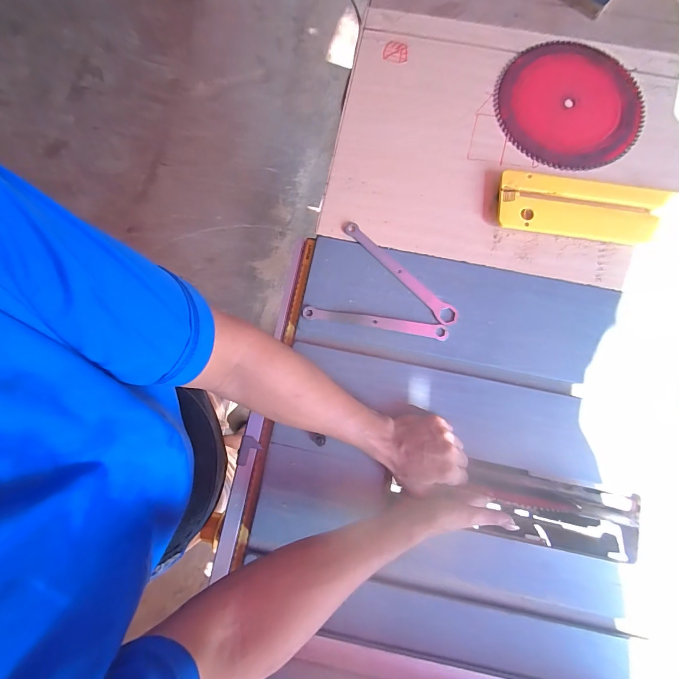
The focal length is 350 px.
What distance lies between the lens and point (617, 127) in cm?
57.0

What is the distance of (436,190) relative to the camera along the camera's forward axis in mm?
557

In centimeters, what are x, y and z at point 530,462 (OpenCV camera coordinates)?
(27.1, 17.4, 49.0)

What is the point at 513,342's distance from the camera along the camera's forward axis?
1.692 ft

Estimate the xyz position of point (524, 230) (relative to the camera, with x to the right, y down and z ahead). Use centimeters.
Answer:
(28.8, -17.0, 53.8)

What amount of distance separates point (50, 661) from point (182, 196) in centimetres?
148.3

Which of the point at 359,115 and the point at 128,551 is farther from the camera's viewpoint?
the point at 359,115

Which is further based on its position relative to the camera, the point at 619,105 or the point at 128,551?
the point at 619,105

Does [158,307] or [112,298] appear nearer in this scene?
[112,298]

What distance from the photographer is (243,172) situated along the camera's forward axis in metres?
1.416

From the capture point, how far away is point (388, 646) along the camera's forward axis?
0.448 m

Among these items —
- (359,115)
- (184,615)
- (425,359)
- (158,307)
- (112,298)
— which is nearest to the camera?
(112,298)

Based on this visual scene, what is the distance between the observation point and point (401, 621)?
1.510 ft

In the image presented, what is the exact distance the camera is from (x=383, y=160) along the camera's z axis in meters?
0.565

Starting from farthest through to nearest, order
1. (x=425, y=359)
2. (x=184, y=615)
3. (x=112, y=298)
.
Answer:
(x=425, y=359) → (x=184, y=615) → (x=112, y=298)

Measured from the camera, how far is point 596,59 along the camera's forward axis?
0.593 meters

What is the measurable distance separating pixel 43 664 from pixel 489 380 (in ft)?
1.678

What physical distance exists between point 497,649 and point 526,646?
0.131 ft

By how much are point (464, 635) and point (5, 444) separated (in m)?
0.548

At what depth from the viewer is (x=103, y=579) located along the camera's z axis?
26.4 cm

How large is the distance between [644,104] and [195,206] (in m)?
1.361

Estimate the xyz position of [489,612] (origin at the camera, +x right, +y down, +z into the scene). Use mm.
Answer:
(201, 367, 465)

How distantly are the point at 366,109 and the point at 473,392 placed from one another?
492mm
